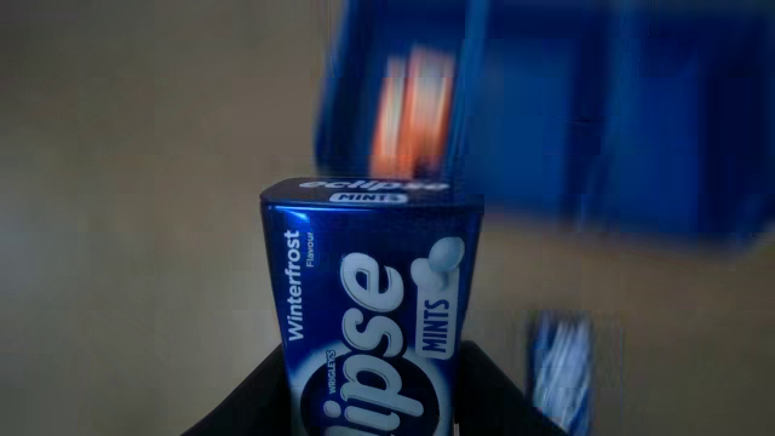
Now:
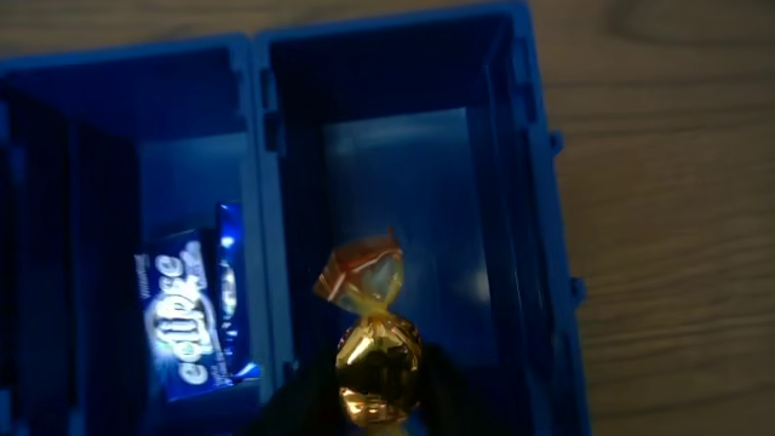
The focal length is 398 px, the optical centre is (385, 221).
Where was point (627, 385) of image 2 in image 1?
out of view
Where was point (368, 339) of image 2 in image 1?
moved
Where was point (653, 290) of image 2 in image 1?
out of view
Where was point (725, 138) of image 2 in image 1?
out of view
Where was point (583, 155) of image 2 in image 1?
out of view
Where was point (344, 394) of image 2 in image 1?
on the gripper
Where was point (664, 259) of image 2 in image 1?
out of view
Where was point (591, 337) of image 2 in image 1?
out of view
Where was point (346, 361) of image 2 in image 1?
on the gripper
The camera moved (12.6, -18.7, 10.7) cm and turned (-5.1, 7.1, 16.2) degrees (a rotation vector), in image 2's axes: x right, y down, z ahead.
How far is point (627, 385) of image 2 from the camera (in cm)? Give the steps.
Match in image 1: out of view, so can't triangulate
Depth by eye ≈ 20.4 cm
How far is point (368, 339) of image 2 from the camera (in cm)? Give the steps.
Match in image 1: it moved, so can't triangulate
Depth by eye ≈ 8.2 cm
